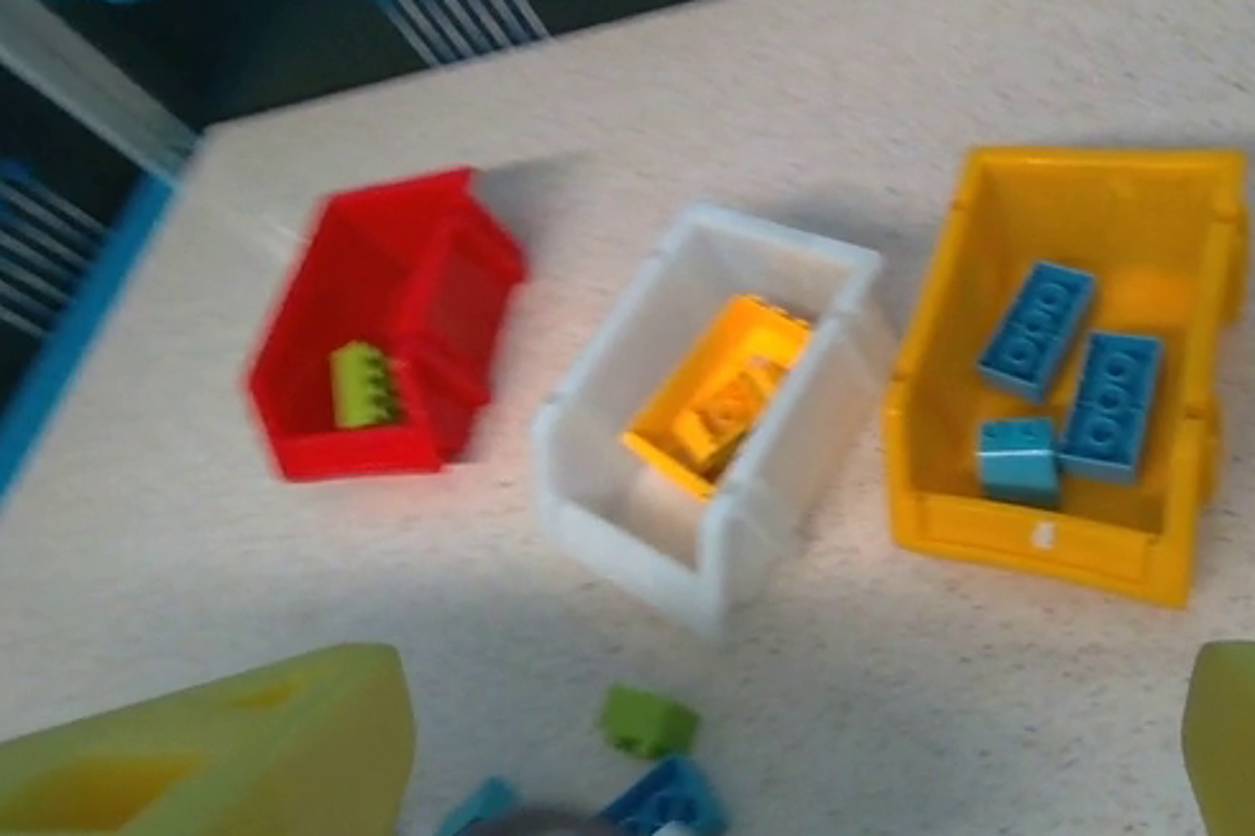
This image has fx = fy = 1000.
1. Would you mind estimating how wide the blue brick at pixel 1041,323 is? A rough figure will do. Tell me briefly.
Something like 3 centimeters.
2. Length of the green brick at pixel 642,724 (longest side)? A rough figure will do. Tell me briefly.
4 centimeters or so.
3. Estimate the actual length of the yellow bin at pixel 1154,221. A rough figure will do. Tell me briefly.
Around 18 centimeters long.
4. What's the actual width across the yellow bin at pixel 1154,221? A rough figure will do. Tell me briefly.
Somewhere near 12 centimeters.
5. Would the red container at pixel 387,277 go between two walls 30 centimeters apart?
Yes
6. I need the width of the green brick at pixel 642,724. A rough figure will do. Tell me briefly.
Somewhere near 3 centimeters.
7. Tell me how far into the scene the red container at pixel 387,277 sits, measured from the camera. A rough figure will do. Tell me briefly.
Looks like 67 centimeters.
